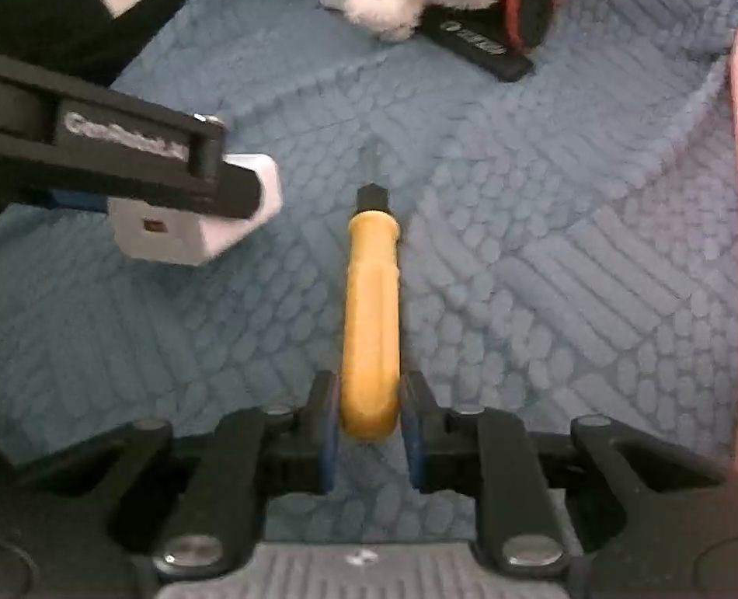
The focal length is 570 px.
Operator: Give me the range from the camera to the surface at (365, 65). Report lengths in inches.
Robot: It's about 12 inches away.
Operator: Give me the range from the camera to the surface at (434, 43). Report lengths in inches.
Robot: It's about 12 inches away.
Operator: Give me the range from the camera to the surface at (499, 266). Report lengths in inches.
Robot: It's about 9 inches away.
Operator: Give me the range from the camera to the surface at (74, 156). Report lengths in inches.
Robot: It's about 4 inches away.
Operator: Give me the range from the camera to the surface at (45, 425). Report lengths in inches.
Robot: It's about 8 inches away.
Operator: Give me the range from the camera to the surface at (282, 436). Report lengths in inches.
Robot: It's about 4 inches away.
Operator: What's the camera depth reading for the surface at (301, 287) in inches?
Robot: Looks like 9 inches.
